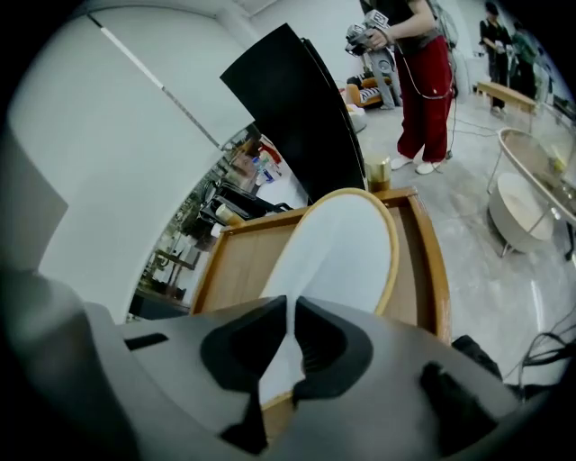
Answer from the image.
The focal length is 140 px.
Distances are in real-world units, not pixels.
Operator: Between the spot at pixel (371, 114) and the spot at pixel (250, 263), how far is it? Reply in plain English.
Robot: The straight-line distance between the spot at pixel (250, 263) and the spot at pixel (371, 114) is 107.4 in.
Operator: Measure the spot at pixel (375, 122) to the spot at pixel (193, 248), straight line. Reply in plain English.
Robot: The direct distance between the spot at pixel (375, 122) and the spot at pixel (193, 248) works out to 100.9 in.
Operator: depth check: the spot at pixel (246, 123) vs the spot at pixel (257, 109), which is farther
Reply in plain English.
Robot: Out of the spot at pixel (246, 123) and the spot at pixel (257, 109), the one further from the camera is the spot at pixel (246, 123).
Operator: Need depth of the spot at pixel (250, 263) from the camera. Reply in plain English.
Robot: From where the picture was taken, the spot at pixel (250, 263) is about 7.2 in away.
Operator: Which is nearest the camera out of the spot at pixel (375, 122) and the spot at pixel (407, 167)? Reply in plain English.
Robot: In the depth comparison of the spot at pixel (375, 122) and the spot at pixel (407, 167), the closer one is the spot at pixel (407, 167).
